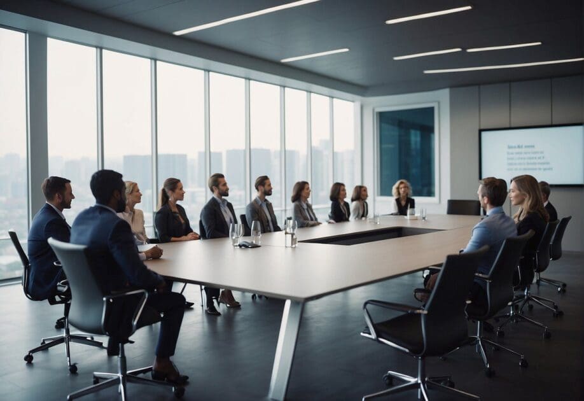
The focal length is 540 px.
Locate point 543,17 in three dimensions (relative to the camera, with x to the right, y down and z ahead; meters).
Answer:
(2.88, -2.09, 6.14)

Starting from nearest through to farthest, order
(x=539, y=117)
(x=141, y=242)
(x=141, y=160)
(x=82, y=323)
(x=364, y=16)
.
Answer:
(x=82, y=323) → (x=141, y=242) → (x=364, y=16) → (x=141, y=160) → (x=539, y=117)

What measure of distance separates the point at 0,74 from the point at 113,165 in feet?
5.64

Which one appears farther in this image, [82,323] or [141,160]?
[141,160]

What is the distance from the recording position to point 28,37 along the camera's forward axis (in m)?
6.25

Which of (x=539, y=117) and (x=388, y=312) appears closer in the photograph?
(x=388, y=312)

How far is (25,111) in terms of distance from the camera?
6359 millimetres

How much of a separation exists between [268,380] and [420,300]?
3.63 ft

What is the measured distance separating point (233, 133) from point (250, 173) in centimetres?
78

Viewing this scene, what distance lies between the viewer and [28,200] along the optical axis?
21.0ft

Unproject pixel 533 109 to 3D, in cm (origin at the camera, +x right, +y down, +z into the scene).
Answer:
(441, -167, 980)

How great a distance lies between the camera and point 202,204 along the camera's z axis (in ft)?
28.0

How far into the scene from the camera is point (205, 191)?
28.0 feet

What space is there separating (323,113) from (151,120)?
14.3 ft

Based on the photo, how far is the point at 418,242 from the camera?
184 inches

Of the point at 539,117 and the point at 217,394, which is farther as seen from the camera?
the point at 539,117

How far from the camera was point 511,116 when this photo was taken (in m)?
10.0

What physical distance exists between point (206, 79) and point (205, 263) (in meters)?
5.45

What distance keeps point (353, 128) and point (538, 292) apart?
6.75m

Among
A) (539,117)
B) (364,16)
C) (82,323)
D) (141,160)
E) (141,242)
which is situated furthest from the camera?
(539,117)

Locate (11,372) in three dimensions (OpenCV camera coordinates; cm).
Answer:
(-185, 113, 354)

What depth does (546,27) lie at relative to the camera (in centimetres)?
653

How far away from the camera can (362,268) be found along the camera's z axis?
3385 millimetres
